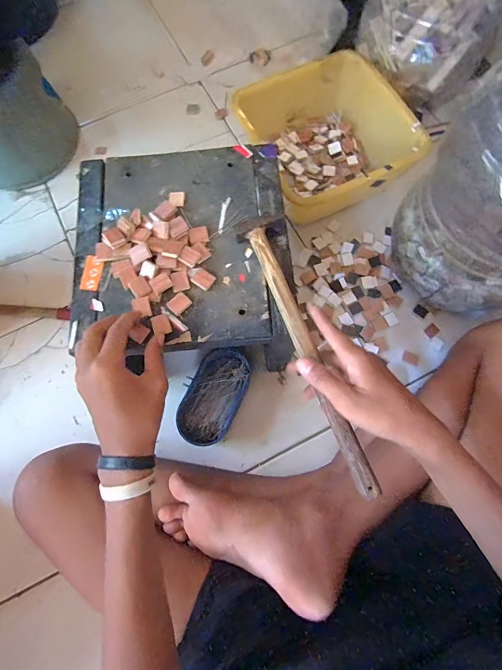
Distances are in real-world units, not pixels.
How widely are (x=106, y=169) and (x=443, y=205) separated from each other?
44.7 centimetres

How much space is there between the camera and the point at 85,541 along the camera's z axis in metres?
0.447

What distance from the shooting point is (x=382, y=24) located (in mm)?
650

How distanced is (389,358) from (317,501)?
0.272 m

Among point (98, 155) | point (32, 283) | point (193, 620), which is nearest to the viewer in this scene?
point (193, 620)

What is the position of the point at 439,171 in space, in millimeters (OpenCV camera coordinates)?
(238, -207, 453)

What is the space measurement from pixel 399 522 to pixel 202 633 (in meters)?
0.273

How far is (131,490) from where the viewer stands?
0.333m

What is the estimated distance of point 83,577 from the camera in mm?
433

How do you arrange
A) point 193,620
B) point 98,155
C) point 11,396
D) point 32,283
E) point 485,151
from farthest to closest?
point 98,155 → point 32,283 → point 11,396 → point 193,620 → point 485,151

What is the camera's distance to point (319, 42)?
0.754 m

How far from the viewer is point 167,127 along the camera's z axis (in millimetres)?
767

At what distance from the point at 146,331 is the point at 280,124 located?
0.527 metres

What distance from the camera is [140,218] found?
44.5 cm

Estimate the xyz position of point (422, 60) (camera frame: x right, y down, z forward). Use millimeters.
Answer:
(311, -497, 650)

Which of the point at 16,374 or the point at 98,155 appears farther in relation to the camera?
the point at 98,155

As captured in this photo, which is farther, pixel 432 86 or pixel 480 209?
pixel 432 86

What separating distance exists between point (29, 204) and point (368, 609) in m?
0.881

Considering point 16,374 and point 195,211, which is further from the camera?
point 16,374

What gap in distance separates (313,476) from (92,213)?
0.443 meters

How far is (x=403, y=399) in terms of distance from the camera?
0.329m

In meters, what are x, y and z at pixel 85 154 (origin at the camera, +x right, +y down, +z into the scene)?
(-0.351, -0.384, 0.760)

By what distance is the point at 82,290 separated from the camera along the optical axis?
433 mm
